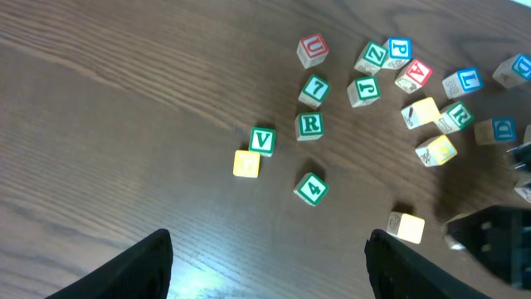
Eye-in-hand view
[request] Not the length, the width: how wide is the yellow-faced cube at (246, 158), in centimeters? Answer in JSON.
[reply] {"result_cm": 3.1}
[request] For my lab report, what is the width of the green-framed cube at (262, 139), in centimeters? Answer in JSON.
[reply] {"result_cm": 3.1}
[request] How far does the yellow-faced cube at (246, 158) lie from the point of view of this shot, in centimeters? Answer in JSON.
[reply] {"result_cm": 33.2}
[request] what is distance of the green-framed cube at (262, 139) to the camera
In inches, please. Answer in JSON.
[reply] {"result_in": 13.2}
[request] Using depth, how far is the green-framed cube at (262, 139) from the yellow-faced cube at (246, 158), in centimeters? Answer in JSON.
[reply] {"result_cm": 3.1}
